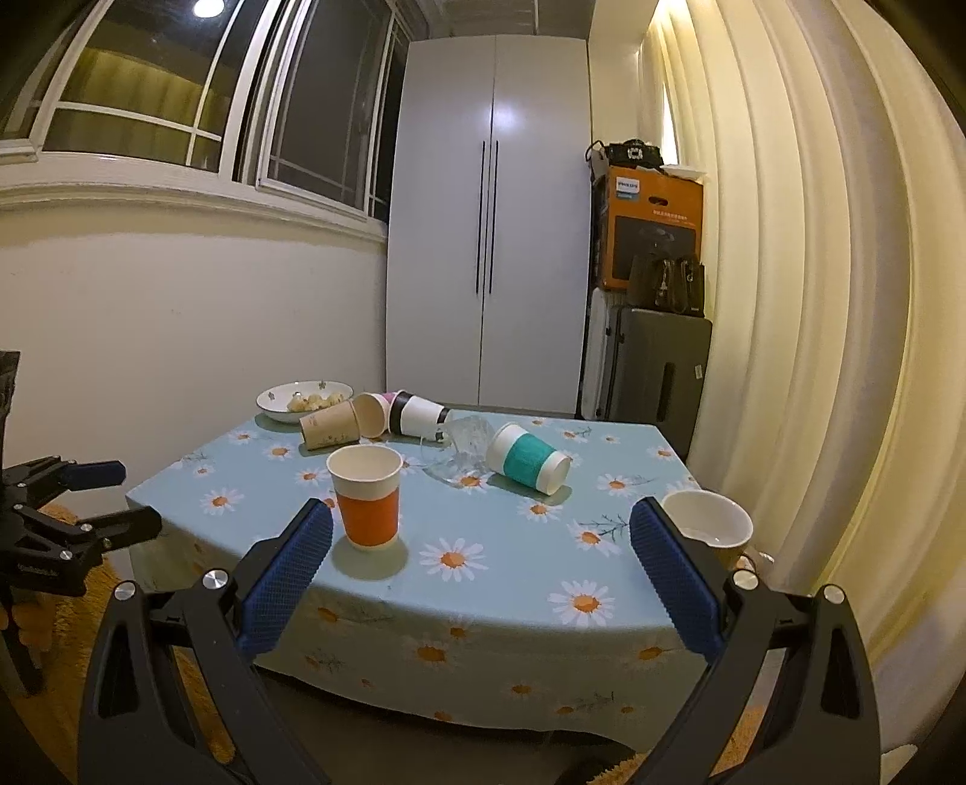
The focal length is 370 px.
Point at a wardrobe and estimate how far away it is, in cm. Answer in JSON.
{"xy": [491, 178], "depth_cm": 157.7}
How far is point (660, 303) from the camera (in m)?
1.19
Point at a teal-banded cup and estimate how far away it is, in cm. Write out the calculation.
Pixel: (521, 456)
Edges: (492, 441), (566, 476)
Size in the image = √((566 - 492)² + (476 - 441)²) = 82 px
Real size ≈ 10.4 cm
Depth = focal length · real size / size in the image = 370 · 10.4 / 82 = 46.9 cm
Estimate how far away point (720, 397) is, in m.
1.15
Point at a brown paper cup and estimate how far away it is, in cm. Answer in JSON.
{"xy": [330, 426], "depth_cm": 53.3}
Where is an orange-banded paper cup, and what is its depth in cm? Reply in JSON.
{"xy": [370, 489], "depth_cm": 30.6}
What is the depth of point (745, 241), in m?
0.95
